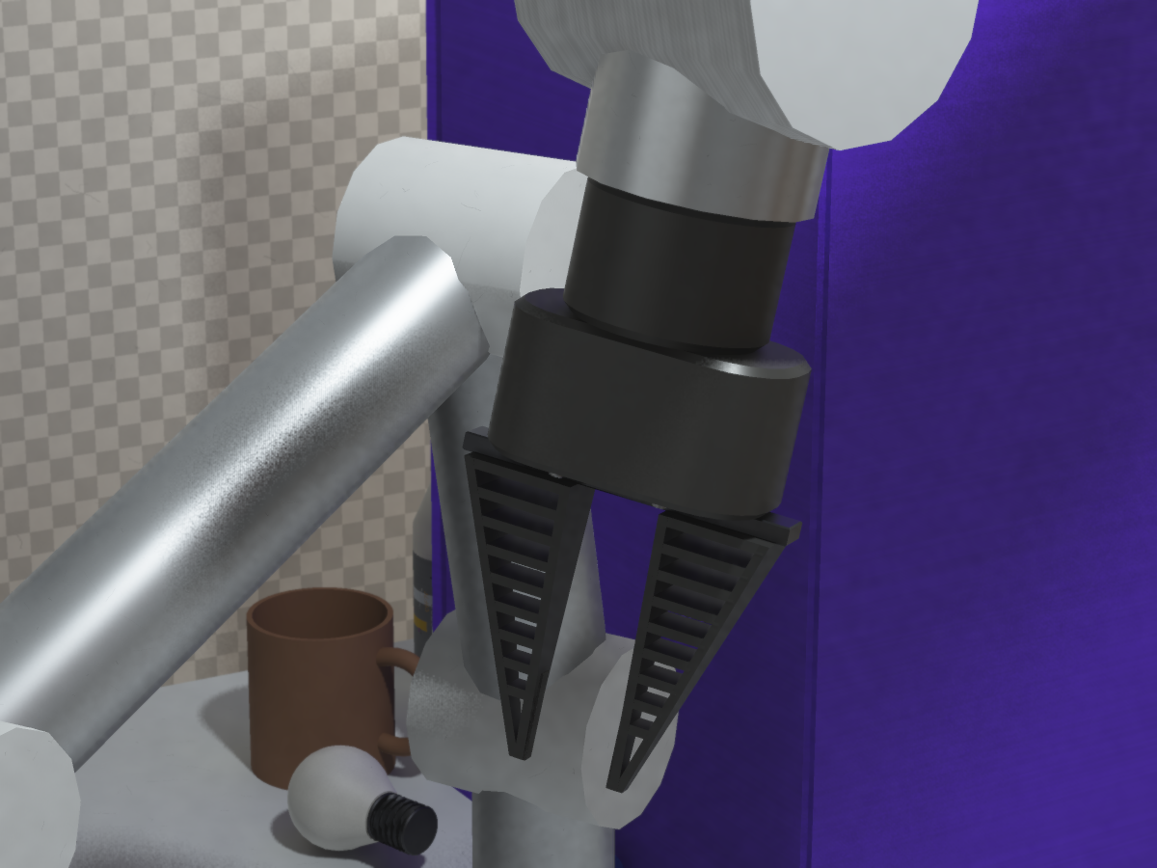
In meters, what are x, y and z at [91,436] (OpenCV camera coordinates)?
(-0.312, 0.002, 2.032)

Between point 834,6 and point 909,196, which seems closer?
point 834,6

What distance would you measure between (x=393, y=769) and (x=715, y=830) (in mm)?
292

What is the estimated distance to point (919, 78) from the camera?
921 millimetres

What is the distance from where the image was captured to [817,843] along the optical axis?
1.390 metres

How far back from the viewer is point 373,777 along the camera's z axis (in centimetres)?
157.8

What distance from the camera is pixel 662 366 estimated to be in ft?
3.063

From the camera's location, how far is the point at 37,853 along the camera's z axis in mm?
1045

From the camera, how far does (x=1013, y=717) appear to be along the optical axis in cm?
143.3

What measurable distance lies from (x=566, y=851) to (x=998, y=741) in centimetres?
25.6

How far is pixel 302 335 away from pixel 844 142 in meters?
0.286

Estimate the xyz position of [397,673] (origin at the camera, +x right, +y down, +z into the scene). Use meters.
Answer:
(-0.103, 0.137, 1.819)

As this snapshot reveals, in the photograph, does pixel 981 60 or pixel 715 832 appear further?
pixel 715 832

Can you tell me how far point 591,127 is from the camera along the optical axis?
93.4 cm

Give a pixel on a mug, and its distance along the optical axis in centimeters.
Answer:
[321,678], 164.4 centimeters

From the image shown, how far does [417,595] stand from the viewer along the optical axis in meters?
1.763

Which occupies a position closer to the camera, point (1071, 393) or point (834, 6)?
point (834, 6)

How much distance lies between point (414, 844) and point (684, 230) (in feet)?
2.287
